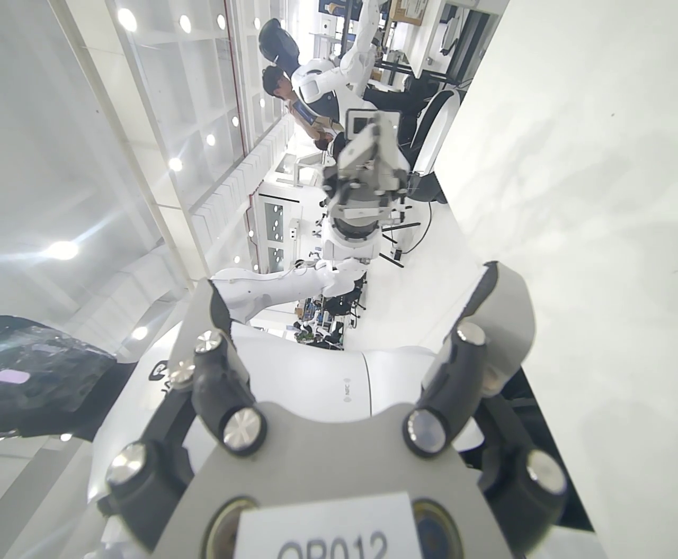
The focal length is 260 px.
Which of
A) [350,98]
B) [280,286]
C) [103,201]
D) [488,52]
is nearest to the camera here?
[488,52]

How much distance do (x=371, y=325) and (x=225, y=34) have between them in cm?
589.7

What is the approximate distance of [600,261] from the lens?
191 mm

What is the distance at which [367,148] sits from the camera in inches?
7.41

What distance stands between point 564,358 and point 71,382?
661 millimetres

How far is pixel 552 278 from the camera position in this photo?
0.747 feet

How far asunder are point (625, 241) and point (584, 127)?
12.2cm

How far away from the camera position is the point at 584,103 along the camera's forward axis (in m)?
0.226

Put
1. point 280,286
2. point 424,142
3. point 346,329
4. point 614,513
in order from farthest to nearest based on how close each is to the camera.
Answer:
point 346,329
point 424,142
point 280,286
point 614,513

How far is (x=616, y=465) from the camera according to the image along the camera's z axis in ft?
0.516

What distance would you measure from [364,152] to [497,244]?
0.227 metres

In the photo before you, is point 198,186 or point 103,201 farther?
point 198,186

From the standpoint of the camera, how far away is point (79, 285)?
3.147 metres

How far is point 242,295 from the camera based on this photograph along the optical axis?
22.00 inches

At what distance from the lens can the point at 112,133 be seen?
3047 millimetres

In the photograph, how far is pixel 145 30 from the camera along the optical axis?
3.068m

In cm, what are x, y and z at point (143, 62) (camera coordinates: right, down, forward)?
(-269.1, -274.6, 314.9)

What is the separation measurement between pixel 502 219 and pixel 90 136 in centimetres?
442.6

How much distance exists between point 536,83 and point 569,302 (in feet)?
0.881

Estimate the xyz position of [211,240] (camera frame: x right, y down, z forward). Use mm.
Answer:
(-2739, -555, 4950)

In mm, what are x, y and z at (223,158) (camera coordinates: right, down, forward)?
(-2589, -2358, 5127)

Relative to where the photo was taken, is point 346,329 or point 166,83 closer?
point 166,83
